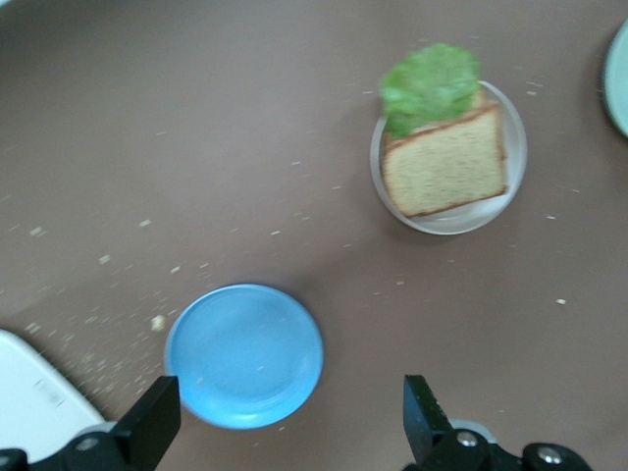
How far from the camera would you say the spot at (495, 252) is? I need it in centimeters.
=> roughly 52.7 centimeters
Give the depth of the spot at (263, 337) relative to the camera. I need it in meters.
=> roughly 0.506 meters
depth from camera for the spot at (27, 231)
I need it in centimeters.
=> roughly 46.5 centimeters
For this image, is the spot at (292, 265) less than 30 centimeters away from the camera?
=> no
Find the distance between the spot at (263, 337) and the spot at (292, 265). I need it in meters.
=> roughly 0.104 meters
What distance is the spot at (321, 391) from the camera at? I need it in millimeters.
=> roughly 533 millimeters
